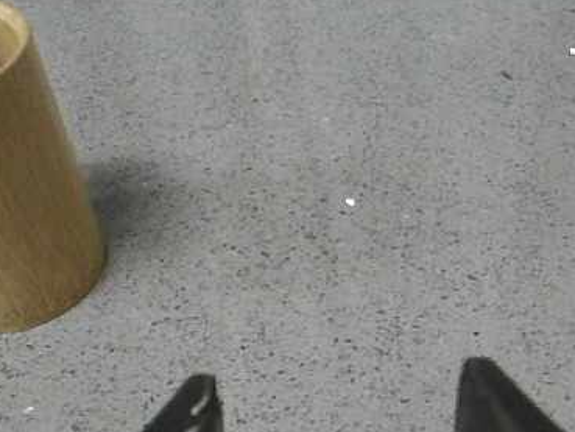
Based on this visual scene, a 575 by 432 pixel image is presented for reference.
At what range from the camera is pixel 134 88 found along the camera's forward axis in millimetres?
496

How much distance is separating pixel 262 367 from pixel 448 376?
8.2 centimetres

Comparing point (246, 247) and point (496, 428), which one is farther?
point (246, 247)

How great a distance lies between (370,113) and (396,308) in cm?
14.9

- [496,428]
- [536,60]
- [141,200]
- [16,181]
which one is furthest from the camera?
[536,60]

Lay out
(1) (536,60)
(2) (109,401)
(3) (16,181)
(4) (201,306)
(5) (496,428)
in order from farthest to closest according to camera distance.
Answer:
1. (1) (536,60)
2. (4) (201,306)
3. (2) (109,401)
4. (3) (16,181)
5. (5) (496,428)

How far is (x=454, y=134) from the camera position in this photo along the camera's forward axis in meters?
0.447

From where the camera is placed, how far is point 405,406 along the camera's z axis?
324 millimetres

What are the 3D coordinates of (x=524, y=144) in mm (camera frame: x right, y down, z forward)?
(137, -42, 438)

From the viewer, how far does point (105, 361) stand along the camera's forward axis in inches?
13.80

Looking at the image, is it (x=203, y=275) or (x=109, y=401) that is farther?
(x=203, y=275)

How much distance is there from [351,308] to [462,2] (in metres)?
0.287

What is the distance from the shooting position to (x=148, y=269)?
15.25 inches

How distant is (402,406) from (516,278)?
92 millimetres

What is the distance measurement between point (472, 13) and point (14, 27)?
33.3 cm

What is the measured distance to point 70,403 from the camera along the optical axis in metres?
0.336

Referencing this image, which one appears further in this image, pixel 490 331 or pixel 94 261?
pixel 94 261

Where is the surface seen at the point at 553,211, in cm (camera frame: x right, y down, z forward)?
(14.1, -0.2, 39.8)

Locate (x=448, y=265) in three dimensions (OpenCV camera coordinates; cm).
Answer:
(8.0, 2.5, 37.7)

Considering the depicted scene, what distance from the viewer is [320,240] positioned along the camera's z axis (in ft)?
1.295

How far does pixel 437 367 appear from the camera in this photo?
0.337 meters

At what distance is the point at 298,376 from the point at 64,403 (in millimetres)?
100

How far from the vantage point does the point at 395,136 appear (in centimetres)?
44.9
